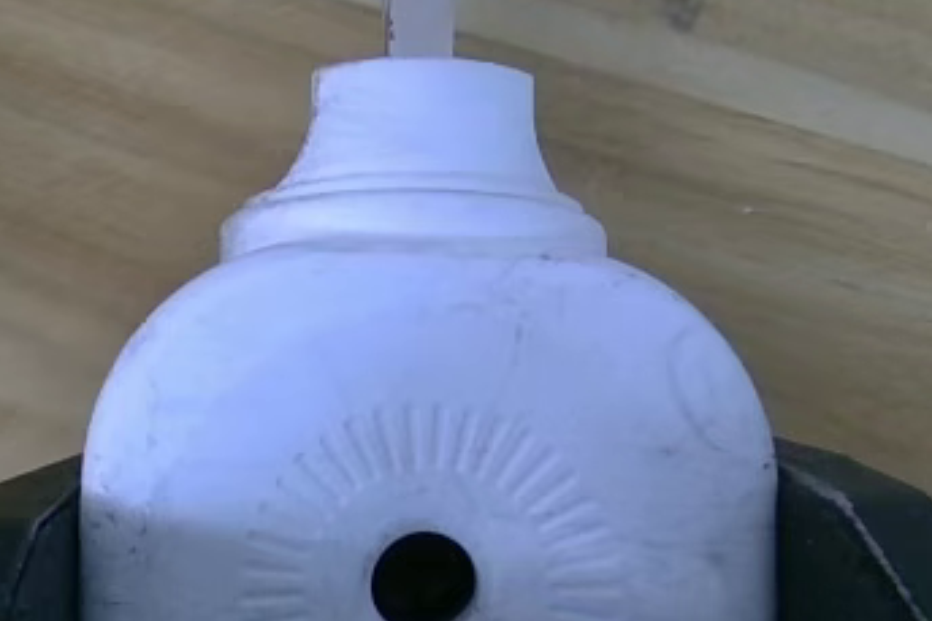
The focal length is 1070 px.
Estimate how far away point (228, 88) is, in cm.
13.4
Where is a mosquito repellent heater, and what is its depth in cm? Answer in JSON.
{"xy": [432, 611], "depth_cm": 8.6}
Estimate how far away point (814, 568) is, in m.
0.081
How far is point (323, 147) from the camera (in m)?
0.094
